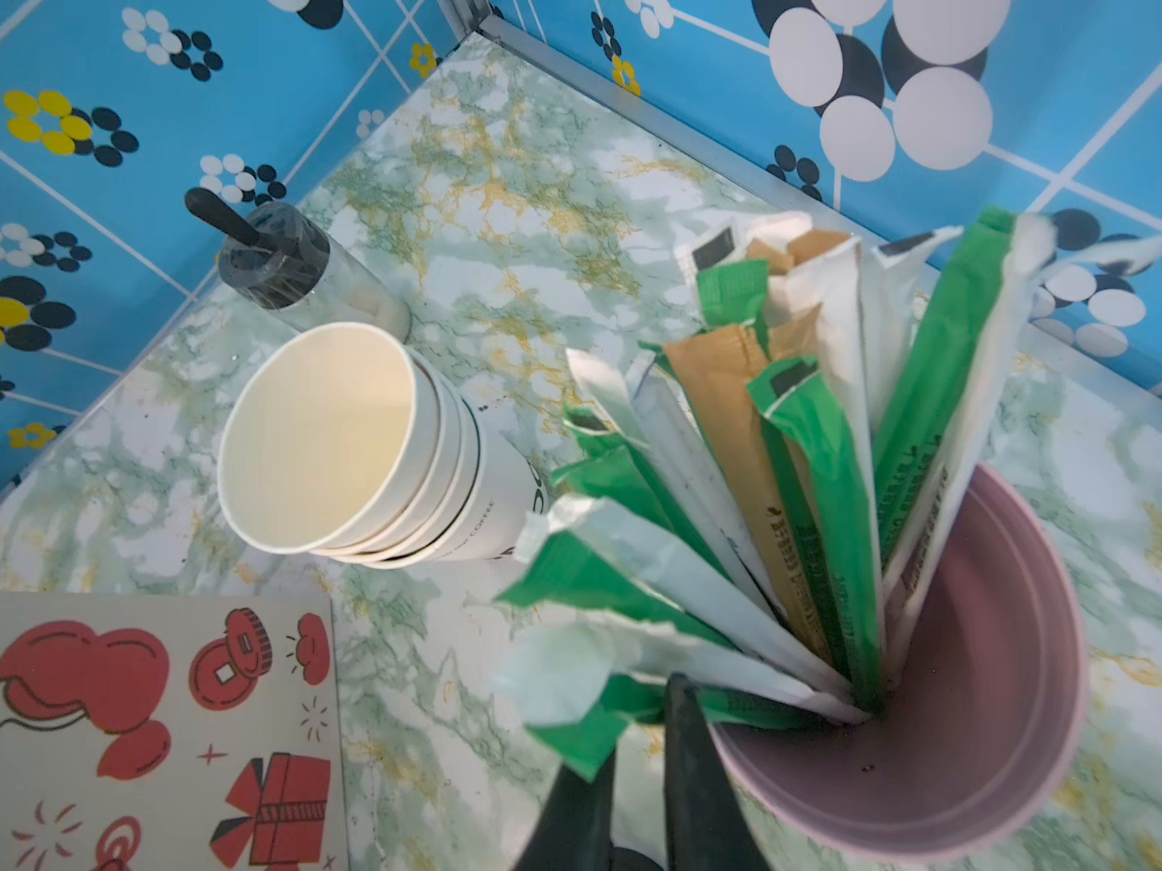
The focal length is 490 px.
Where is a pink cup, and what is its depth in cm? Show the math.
Position in the image: (994, 753)
Opposite edges: (809, 834), (1070, 578)
Span in the image = sqrt((1070 - 809)**2 + (834 - 578)**2) = 366 px
True span ~ 9.0 cm
Distance from the camera = focal length * true span / span in the image = 490 * 9.0 / 366 = 12.0 cm
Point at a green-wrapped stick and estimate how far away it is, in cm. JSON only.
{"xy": [580, 735], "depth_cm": 7.4}
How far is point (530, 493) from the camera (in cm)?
29.6
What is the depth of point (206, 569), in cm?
37.9
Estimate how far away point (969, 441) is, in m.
0.111
